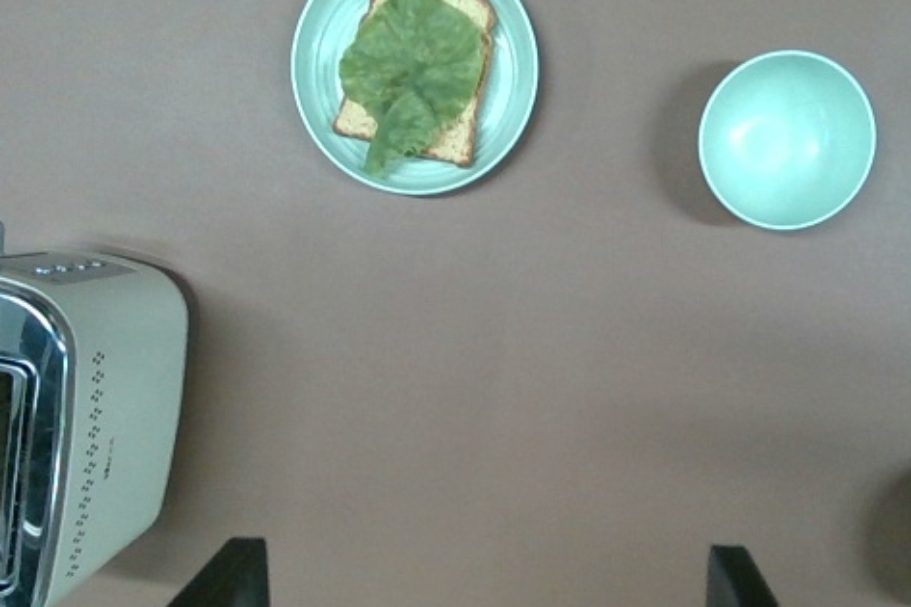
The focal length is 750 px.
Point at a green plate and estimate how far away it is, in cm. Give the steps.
Location: (330, 16)
Endpoints: (291, 67), (538, 67)
Size in the image = 538 − 291 = 247 px
True size ≈ 20.0 cm
Depth = focal length × true size ÷ size in the image = 750 × 20.0 ÷ 247 = 60.7 cm
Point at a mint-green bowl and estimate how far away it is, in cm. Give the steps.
Location: (788, 122)
Endpoints: (787, 51), (787, 230)
Size in the image = 230 − 51 = 179 px
True size ≈ 13.7 cm
Depth = focal length × true size ÷ size in the image = 750 × 13.7 ÷ 179 = 57.4 cm
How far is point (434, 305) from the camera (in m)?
0.645
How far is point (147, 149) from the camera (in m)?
0.634
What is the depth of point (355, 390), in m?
0.657
